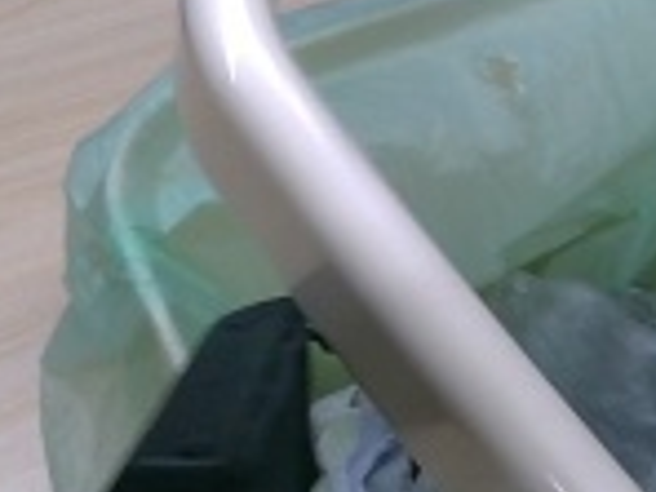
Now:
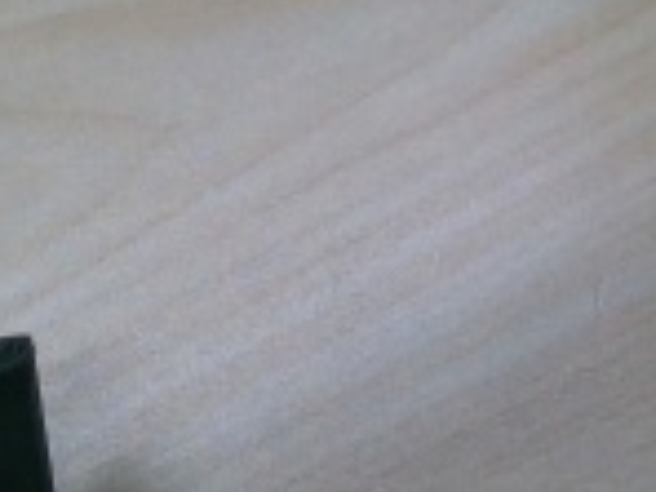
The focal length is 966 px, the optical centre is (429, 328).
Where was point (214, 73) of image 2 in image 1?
out of view
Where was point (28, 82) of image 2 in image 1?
out of view
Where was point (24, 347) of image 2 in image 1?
on the gripper
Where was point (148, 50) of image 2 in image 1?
out of view
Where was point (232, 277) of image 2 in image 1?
out of view
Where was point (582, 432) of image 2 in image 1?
out of view
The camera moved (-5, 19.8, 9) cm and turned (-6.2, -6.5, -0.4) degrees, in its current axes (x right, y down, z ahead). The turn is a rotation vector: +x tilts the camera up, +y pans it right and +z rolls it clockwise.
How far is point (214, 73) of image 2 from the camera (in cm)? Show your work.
Same point in image 1: out of view, so can't triangulate
Estimated depth ≈ 12.4 cm
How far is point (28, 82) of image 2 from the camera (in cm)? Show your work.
Same point in image 1: out of view, so can't triangulate
Estimated depth ≈ 12.4 cm
